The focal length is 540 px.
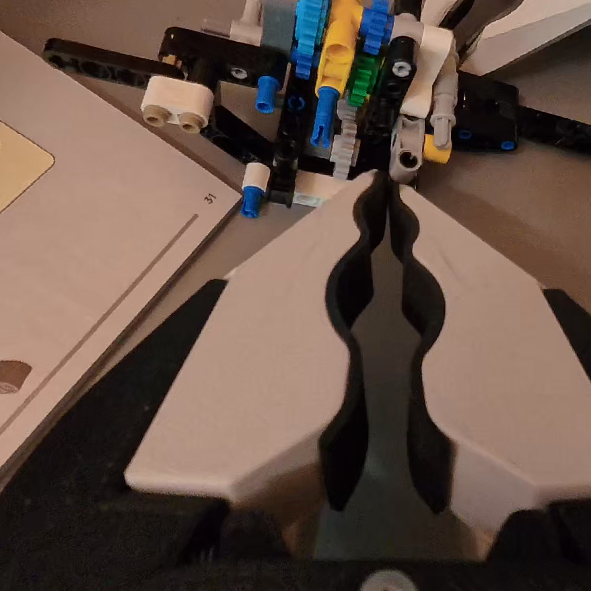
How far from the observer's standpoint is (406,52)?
12.6cm

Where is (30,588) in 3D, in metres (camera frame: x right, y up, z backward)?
(-0.025, -0.029, -0.065)

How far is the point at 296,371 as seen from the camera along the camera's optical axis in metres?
0.08

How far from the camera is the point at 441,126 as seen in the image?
0.466 ft

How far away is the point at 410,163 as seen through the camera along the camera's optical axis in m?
0.15

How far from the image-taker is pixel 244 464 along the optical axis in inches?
2.81

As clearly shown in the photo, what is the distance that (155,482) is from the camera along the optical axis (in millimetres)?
72

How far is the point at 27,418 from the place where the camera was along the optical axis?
0.490ft

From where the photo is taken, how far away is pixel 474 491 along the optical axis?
70 mm

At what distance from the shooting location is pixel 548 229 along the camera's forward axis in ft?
0.58
